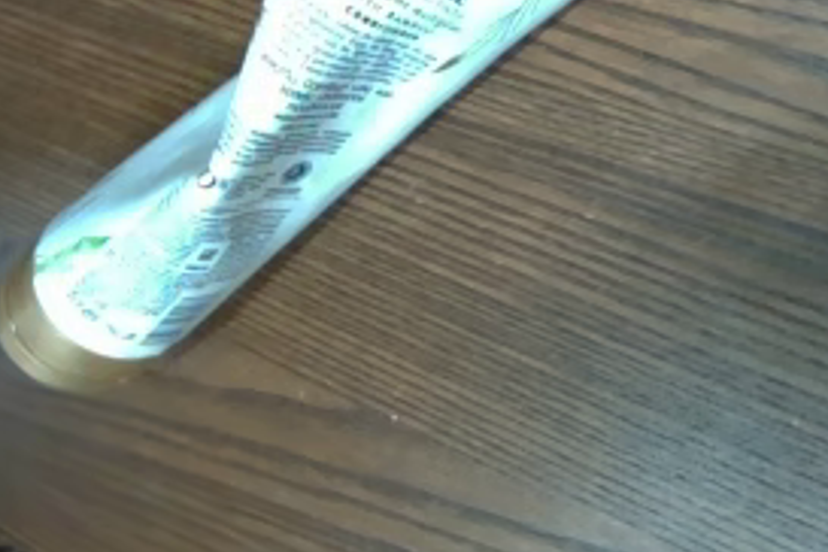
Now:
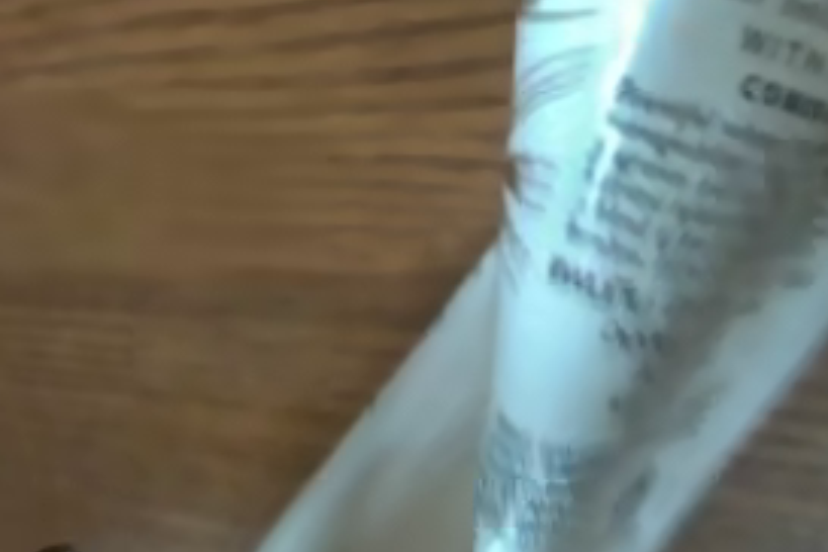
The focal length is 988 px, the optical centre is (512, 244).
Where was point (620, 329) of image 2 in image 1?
[286, 87]
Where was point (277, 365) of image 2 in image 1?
[148, 75]
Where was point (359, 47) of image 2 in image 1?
out of view
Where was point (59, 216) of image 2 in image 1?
out of view
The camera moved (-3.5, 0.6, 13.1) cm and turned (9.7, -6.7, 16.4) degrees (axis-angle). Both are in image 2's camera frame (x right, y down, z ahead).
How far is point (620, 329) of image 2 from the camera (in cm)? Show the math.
In image 1: (286, 87)
Lens distortion: small
Without the rotation = (286, 87) rotated by (-9.7, 6.7, -16.4) degrees = (394, 307)
Parallax in x = 394 − 620 = -226 px
Pixels from centre = 394 − 512 = -118 px
Depth = (focal length × move right − pixels from centre × move ahead) ÷ parallax = (988 × (-3.5) − (-118) × 13.1) ÷ (-226) = (-3458 − (-1545.8)) ÷ (-226) = -1912.2 ÷ (-226) = 8.5 cm
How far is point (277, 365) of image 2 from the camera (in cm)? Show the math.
In image 1: (148, 75)
Lens distortion: small
Without the rotation = (148, 75) rotated by (-9.7, 6.7, -16.4) degrees = (267, 333)
Parallax in y = 333 − 365 = -32 px
Pixels from centre = 333 − 244 = 89 px
Depth = (focal length × move down − pixels from centre × move ahead) ÷ parallax = (988 × 0.6 − 89 × 13.1) ÷ (-32) = (592.8 − 1165.9) ÷ (-32) = -573.1 ÷ (-32) = 17.9 cm
